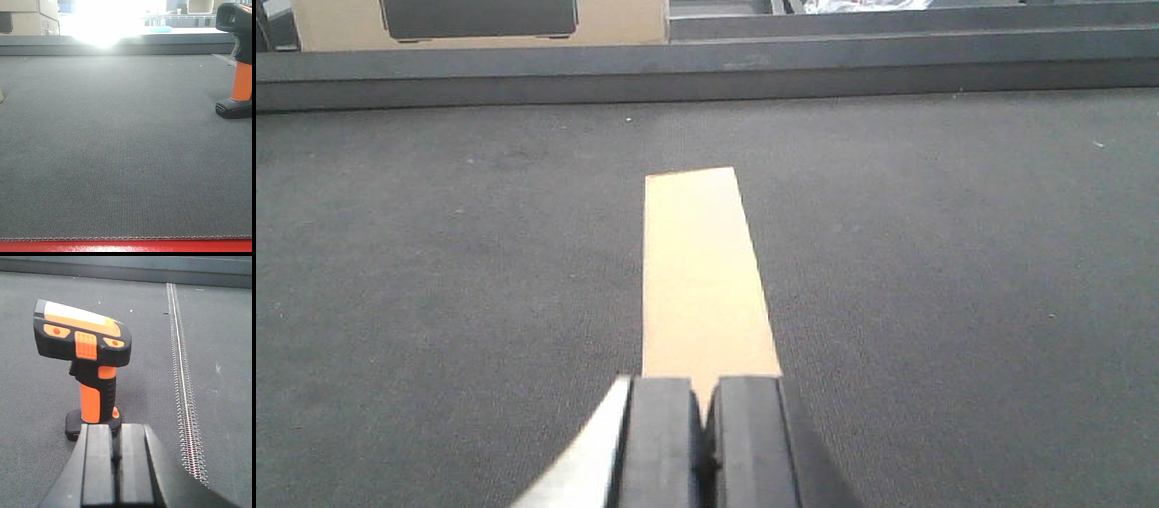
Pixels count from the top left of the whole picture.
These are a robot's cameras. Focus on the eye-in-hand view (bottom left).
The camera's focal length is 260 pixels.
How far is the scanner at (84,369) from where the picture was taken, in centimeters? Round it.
roughly 28cm
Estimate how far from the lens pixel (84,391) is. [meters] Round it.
roughly 0.31m
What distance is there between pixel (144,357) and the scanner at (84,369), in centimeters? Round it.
roughly 24cm
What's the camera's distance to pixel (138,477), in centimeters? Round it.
roughly 8cm
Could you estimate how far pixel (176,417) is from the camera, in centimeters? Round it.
roughly 39cm
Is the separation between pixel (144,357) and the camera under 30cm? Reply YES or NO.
NO
